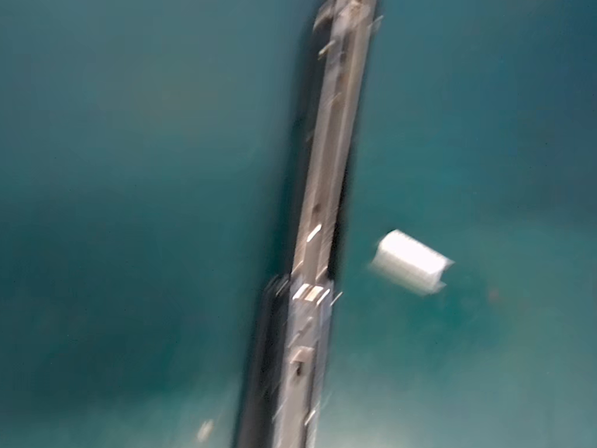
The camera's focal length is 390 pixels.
Looking at point 397,437 and point 461,51, the one further back is point 461,51.
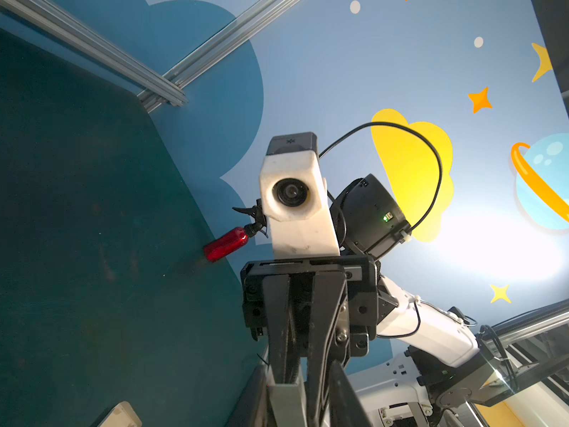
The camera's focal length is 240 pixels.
Looking at point 203,357 and point 347,343, the one further back is point 203,357.
